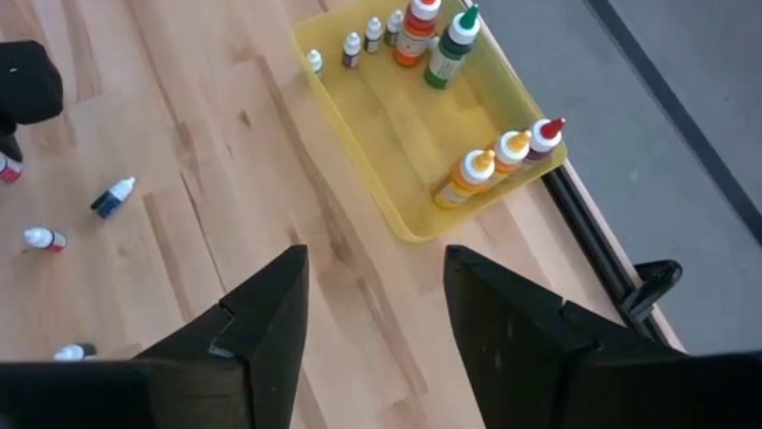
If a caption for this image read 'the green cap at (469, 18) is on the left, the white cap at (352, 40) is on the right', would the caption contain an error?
Yes
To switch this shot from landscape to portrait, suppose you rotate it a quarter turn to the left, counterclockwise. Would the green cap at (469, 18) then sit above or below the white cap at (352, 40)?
Above
